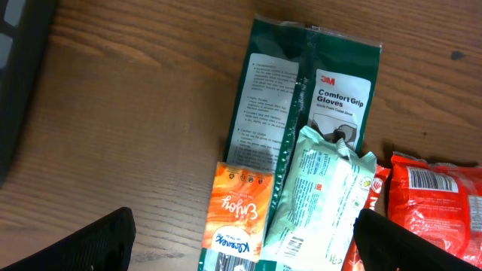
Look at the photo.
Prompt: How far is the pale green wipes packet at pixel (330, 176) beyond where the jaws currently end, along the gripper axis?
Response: The pale green wipes packet at pixel (330, 176): 10.7 cm.

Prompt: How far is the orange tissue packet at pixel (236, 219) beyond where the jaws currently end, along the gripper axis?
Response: The orange tissue packet at pixel (236, 219): 8.1 cm.

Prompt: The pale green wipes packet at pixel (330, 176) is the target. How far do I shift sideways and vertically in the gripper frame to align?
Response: The in-plane displacement from the gripper axis to the pale green wipes packet at pixel (330, 176) amounts to 7.7 cm right and 5.4 cm down.

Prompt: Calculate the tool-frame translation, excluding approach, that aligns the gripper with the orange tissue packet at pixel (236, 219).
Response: The alignment correction needed for the orange tissue packet at pixel (236, 219) in gripper coordinates is 0.5 cm left and 7.9 cm down.

